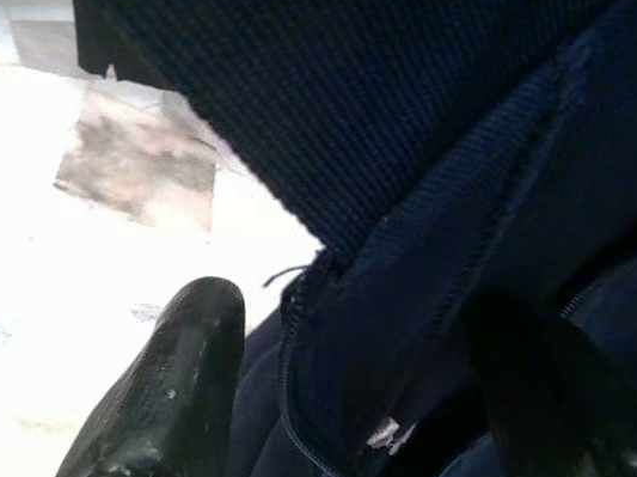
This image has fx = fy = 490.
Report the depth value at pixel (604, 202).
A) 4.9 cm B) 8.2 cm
B

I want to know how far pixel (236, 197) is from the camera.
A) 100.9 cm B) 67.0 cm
A

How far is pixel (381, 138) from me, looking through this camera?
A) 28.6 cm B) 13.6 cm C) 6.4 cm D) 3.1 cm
C

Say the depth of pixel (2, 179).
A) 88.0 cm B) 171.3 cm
A

